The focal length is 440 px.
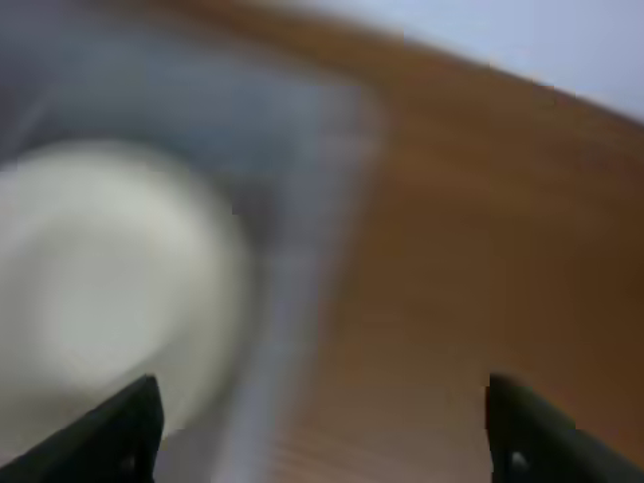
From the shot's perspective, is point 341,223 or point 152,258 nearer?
point 152,258

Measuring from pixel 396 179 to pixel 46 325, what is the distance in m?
0.269

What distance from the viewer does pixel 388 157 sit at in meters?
0.352

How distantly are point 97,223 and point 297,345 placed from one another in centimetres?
16.2

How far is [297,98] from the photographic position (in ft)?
1.113

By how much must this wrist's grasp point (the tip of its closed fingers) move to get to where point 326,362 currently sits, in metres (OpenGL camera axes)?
(0.005, -0.056, -0.229)

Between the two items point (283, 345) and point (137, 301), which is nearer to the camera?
point (137, 301)

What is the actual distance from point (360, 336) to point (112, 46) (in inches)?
11.09

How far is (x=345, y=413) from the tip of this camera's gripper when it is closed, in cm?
24.7

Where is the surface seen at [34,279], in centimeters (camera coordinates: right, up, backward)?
(-18.4, -2.4, -27.3)

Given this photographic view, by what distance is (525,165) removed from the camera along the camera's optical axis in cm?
38.1

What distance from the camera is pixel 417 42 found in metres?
0.369

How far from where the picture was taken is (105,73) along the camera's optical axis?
1.014 feet

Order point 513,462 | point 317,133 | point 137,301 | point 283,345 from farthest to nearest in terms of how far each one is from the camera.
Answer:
point 317,133, point 283,345, point 137,301, point 513,462

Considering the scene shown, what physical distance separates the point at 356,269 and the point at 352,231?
2.9 centimetres

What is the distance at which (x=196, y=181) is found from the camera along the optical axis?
0.312 meters

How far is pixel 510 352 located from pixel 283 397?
7.42 inches

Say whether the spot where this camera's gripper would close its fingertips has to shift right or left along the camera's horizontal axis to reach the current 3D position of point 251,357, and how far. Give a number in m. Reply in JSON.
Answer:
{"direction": "left", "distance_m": 0.049}

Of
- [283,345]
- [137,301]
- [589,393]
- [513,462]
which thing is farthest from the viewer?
[589,393]

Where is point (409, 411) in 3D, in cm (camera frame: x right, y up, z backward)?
(6.7, -13.0, -33.4)

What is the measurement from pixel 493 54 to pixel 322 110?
0.546 ft

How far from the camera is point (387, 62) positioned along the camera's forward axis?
0.361 metres

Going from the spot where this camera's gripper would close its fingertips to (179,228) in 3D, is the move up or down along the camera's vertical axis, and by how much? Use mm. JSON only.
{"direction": "up", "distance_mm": 43}

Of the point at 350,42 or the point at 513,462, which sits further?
the point at 350,42

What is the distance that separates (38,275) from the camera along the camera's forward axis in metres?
0.273

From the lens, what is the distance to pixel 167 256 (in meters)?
0.296

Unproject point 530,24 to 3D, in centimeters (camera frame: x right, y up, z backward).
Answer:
(17.5, 18.2, -36.4)
